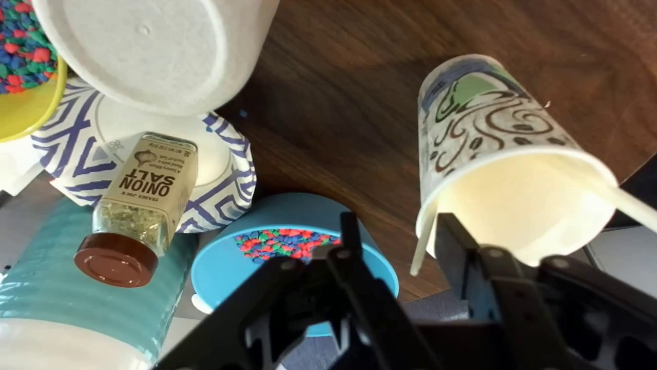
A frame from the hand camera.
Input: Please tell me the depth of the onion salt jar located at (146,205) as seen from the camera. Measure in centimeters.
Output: 25.0 cm
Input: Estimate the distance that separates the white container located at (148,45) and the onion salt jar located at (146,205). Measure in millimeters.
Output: 138 mm
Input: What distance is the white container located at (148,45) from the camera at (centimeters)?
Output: 14.1 cm
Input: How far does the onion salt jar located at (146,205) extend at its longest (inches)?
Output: 4.6 in
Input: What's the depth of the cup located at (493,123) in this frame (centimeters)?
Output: 16.8 cm
